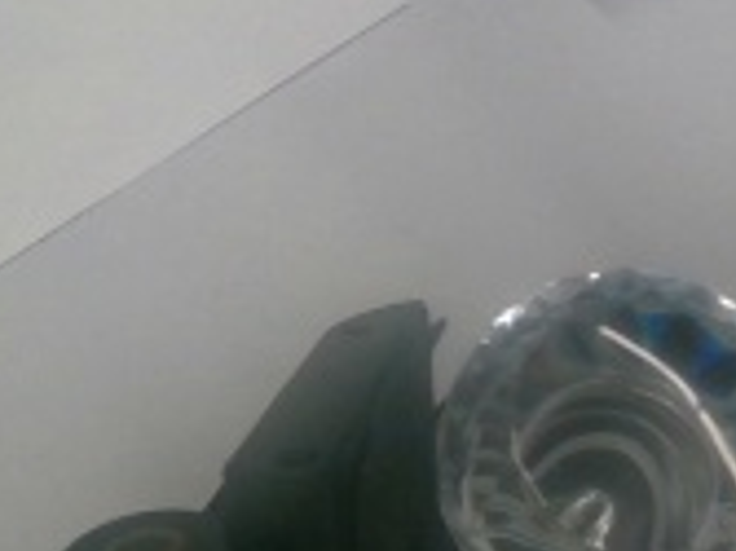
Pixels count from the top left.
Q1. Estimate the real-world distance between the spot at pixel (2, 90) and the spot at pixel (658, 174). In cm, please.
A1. 11.3 cm

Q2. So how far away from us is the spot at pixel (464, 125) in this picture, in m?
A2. 0.173 m

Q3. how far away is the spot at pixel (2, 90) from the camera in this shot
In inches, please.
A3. 7.2 in

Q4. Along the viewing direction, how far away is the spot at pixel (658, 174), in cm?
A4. 16.5 cm

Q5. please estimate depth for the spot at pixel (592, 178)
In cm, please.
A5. 16.6 cm

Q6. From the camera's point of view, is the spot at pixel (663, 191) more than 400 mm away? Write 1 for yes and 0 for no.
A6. 0

